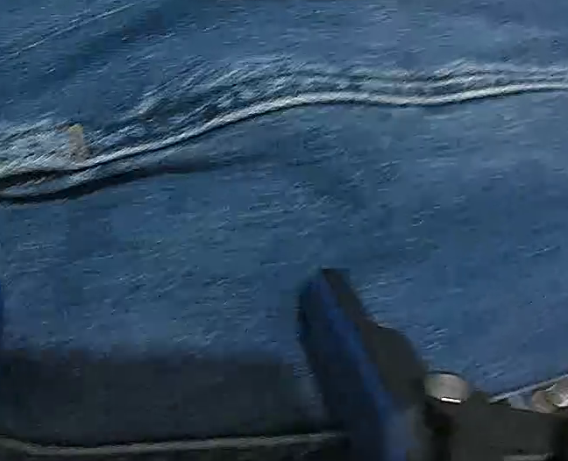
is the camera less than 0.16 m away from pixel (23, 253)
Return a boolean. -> True
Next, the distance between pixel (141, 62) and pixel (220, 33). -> 0.023 m.
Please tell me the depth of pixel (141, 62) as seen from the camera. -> 0.128 m.
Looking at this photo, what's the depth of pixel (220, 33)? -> 0.136 m.
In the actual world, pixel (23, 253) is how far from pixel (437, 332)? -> 0.105 m.
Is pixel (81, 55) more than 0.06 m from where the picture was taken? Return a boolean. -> True
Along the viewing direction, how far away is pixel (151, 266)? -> 0.123 m.
